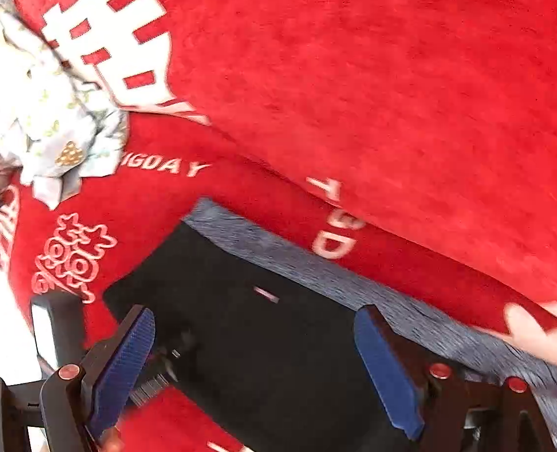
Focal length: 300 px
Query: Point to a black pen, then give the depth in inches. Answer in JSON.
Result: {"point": null, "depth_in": null}
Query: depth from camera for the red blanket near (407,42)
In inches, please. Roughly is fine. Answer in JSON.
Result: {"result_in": 5}
